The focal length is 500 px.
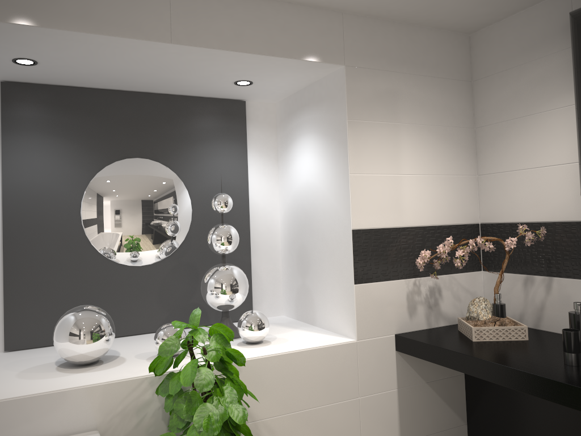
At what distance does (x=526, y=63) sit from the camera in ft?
8.71

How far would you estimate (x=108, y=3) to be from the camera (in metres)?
2.08

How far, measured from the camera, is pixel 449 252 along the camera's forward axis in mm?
2831

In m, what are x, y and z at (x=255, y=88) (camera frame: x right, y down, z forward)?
(-0.21, -0.66, 2.96)

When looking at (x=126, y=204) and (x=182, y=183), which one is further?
(x=182, y=183)

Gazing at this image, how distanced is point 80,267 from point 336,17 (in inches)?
74.7

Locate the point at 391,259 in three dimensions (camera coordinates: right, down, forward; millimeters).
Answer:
(530, 304, 2647)

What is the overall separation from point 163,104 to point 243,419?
6.13ft

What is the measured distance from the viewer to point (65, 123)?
8.97ft

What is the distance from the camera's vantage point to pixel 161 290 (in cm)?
291

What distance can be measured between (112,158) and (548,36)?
2.40 meters

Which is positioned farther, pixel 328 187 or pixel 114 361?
pixel 328 187

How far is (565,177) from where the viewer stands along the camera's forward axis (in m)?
2.47

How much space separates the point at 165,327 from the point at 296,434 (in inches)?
31.1

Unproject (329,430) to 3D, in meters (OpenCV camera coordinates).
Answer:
(0.19, 1.10, 2.43)

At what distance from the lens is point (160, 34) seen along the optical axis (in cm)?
217

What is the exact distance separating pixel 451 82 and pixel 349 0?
2.75 ft

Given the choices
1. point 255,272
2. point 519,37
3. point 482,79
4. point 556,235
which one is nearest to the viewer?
point 556,235

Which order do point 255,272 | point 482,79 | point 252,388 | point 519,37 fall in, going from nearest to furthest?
point 252,388 < point 519,37 < point 482,79 < point 255,272

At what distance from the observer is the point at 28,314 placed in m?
2.60

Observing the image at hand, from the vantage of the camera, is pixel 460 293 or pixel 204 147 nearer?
pixel 460 293

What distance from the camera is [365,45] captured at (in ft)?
8.70

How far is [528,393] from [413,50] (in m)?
1.82
